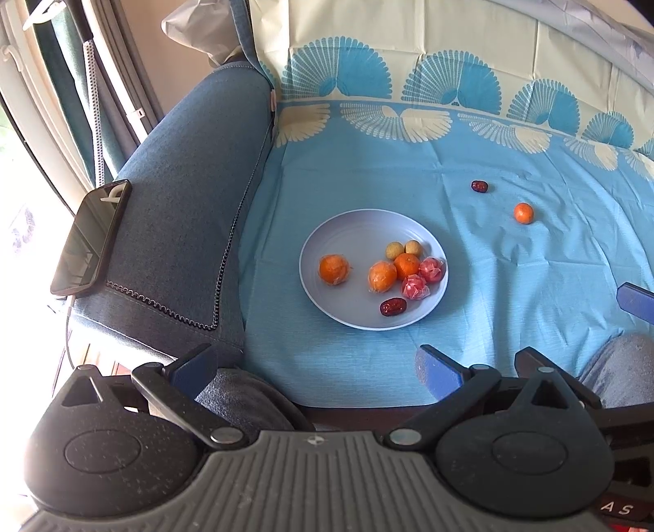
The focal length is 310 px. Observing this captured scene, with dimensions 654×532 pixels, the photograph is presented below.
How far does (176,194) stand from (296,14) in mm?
524

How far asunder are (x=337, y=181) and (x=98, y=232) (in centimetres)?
39.3

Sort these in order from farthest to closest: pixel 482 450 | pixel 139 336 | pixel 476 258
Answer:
pixel 476 258 → pixel 139 336 → pixel 482 450

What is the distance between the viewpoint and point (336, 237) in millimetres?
432

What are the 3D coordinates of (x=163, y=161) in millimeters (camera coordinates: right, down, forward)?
(-207, -150, 349)

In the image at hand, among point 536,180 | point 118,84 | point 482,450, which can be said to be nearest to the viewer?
point 482,450

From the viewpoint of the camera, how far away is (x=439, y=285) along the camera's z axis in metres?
0.372

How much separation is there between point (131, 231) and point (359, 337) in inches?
11.37

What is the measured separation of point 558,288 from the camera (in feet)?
1.168

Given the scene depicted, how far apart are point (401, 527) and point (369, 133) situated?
676 millimetres

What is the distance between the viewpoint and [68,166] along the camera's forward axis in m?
0.738

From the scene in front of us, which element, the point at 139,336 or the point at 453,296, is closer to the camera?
the point at 139,336

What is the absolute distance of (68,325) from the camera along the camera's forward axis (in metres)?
0.234

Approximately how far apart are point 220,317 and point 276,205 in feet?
0.766

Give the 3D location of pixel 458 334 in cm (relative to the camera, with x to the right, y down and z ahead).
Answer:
(17.4, 7.5, 34.5)

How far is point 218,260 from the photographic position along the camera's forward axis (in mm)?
371

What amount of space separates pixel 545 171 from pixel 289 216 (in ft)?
1.857

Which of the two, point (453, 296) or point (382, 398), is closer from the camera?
point (382, 398)

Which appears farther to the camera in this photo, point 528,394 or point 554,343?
point 554,343

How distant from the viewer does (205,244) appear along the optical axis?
1.140 ft

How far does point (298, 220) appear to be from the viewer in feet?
1.530

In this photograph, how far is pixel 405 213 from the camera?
472 mm

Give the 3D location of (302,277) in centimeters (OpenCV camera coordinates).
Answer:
(-2.0, 0.5, 38.2)
